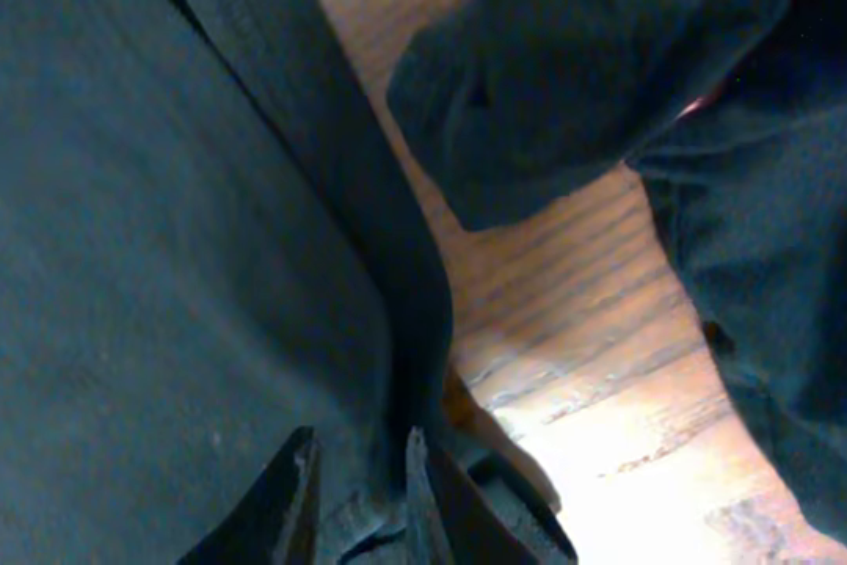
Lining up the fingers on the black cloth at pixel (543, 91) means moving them 0.03 meters to the right and 0.07 meters up.
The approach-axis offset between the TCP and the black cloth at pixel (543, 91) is 0.01 meters.
